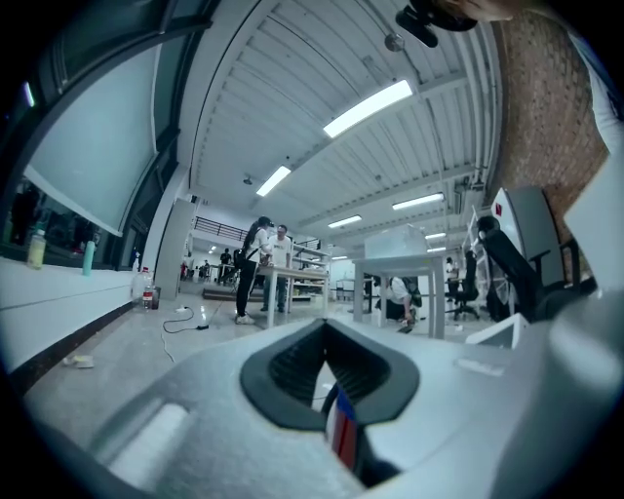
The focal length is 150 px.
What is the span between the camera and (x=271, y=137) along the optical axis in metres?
2.067

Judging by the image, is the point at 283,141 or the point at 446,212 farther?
the point at 446,212

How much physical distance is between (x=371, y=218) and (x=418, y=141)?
2924mm

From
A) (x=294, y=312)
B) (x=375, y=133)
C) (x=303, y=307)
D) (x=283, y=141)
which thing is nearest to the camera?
(x=375, y=133)

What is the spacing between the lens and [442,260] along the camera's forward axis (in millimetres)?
662

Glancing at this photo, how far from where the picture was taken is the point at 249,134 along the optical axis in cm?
195.8

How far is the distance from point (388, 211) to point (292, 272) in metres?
3.644

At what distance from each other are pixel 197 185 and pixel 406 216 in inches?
245.46

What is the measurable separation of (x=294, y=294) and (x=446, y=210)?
5216 millimetres

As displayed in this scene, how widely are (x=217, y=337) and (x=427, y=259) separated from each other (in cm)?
170.5

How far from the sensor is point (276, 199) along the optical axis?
389.2 cm

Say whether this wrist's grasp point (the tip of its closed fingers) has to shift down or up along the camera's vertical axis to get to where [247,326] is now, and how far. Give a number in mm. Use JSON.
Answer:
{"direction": "down", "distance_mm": 873}

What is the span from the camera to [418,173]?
253.9 cm

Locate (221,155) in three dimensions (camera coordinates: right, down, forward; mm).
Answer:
(-1910, -1826, 2330)

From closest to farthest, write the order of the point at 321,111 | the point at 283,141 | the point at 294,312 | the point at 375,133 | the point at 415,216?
the point at 321,111 < the point at 375,133 < the point at 283,141 < the point at 294,312 < the point at 415,216

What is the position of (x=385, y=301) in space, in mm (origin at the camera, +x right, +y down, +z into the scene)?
(723, 585, 1447)

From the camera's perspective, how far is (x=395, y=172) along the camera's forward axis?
2651 millimetres

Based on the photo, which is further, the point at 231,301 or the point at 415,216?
the point at 415,216

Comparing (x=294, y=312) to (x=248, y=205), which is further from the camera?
(x=248, y=205)

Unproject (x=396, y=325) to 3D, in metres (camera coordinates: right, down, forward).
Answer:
(1.147, 1.146, 1.869)

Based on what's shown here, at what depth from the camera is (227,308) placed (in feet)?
7.238

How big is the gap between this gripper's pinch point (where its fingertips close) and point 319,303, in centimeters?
446.2

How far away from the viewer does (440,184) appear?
8.776ft

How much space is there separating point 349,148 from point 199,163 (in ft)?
10.326

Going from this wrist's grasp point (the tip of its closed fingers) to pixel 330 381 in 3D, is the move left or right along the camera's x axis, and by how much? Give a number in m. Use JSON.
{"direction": "right", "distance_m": 0.060}

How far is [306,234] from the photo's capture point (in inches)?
198.36

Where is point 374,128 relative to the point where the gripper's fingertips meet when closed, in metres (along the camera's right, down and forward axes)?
(0.851, -1.866, 1.680)
